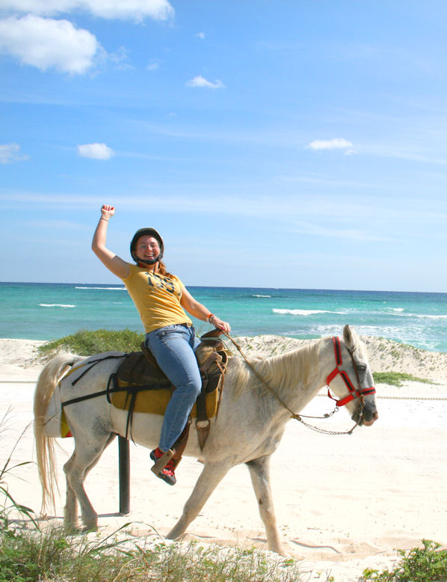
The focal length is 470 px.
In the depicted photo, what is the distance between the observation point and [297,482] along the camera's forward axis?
5520 millimetres

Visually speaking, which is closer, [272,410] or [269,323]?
[272,410]

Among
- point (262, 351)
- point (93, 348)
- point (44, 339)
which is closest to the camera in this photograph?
point (93, 348)

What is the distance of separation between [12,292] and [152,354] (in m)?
70.5

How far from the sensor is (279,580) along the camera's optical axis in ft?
8.38

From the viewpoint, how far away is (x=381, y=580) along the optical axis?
282 cm

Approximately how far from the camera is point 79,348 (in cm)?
1264

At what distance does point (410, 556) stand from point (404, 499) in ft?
7.06

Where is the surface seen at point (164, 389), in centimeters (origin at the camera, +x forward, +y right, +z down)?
(369, -46, 77)

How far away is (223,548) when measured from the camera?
126 inches

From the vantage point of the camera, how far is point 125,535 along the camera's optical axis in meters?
3.46

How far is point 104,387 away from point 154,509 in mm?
1652

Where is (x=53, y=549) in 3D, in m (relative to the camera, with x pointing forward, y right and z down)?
(2.57, -0.93, 1.42)

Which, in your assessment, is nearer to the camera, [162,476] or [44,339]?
[162,476]

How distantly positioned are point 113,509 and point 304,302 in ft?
198

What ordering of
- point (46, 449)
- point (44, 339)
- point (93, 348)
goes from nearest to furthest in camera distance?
point (46, 449)
point (93, 348)
point (44, 339)

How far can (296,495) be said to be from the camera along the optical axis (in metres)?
5.14

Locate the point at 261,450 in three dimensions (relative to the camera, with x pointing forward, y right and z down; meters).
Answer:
(3.65, 0.30, 1.24)

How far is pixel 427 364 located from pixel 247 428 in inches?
566

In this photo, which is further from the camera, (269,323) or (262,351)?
(269,323)

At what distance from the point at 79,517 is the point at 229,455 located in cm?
185

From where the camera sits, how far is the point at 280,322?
37.3m

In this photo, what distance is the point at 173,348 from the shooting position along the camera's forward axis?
3512 mm
